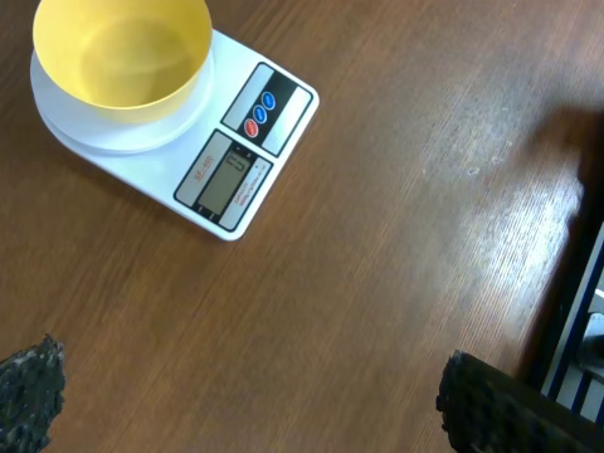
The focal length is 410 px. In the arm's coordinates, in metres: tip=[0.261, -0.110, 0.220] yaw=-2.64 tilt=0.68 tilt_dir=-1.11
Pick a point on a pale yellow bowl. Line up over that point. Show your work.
Pale yellow bowl: pixel (122, 49)
Spot straight below the gripper: (245, 336)
Offset right in the image ≈ -0.100 m
Offset up in the image ≈ 0.218 m
Image right, in the arm's axes = (cos(yaw), sin(yaw)) = (cos(-2.64), sin(-2.64)) = (-0.877, -0.481)
Image up, in the arm's axes = (-sin(yaw), cos(yaw)) = (0.481, -0.877)
Move = offset right × image right + offset up × image up = -0.100 × (-0.877, -0.481) + 0.218 × (0.481, -0.877) = (0.193, -0.143) m
Target = tip + move = (0.261, -0.110) + (0.193, -0.143) = (0.454, -0.253) m
Distance to move = √(0.193² + (-0.143)²) = 0.240 m
Lined up already (within 0.02 m)? 0.240 ≥ 0.02, so no
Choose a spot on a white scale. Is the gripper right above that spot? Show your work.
White scale: pixel (220, 146)
Spot straight below the gripper: (245, 336)
Offset right in the image ≈ -0.023 m
Offset up in the image ≈ 0.148 m
Image right, in the arm's axes = (cos(yaw), sin(yaw)) = (cos(-2.64), sin(-2.64)) = (-0.877, -0.481)
Image up, in the arm's axes = (-sin(yaw), cos(yaw)) = (0.481, -0.877)
Move = offset right × image right + offset up × image up = -0.023 × (-0.877, -0.481) + 0.148 × (0.481, -0.877) = (0.091, -0.119) m
Target = tip + move = (0.261, -0.110) + (0.091, -0.119) = (0.352, -0.229) m
Distance to move = √(0.091² + (-0.119)²) = 0.150 m
Lined up (within 0.02 m)? 0.150 ≥ 0.02, so no
